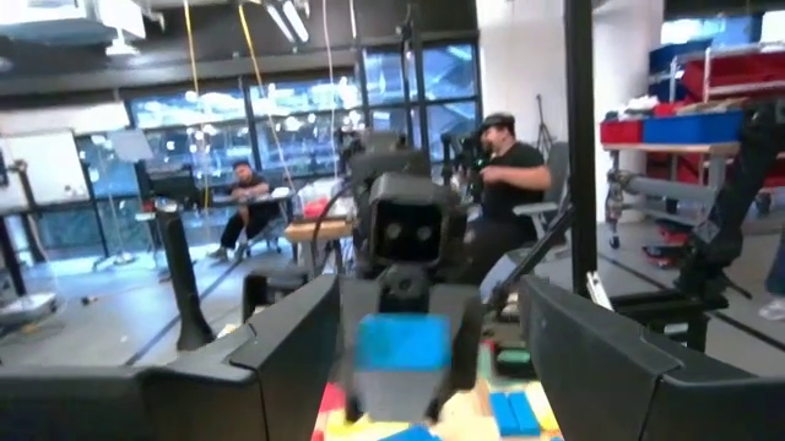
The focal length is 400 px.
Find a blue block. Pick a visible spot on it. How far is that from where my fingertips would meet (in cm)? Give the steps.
Where the fingertips would meet: pixel (433, 293), depth ≈ 11.0 cm
Blue block: pixel (401, 342), depth ≈ 10.8 cm
Ahead = object depth - fingertip depth = 10.8 - 11.0 = -0.2 cm
Right of the fingertips ≈ -0.9 cm
Down from the fingertips ≈ 1.3 cm
Straight-line distance = √(ahead² + right² + down²) = √((-0.2)² + (-0.9)² + 1.3²) = 1.6 cm
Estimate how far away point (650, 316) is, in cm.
74.9
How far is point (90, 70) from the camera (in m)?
4.030
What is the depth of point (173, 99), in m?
4.137
